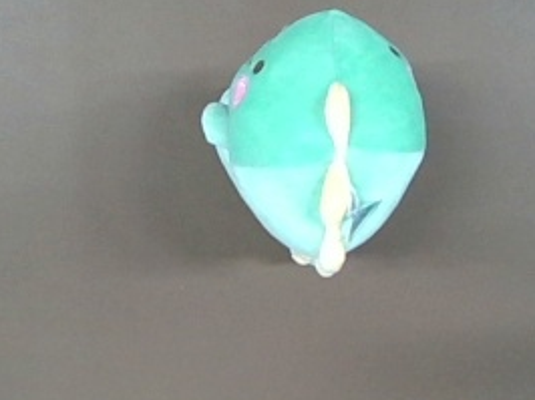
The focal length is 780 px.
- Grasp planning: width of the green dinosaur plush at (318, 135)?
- Roughly 111 millimetres.
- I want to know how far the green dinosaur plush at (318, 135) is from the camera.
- That's 372 millimetres.
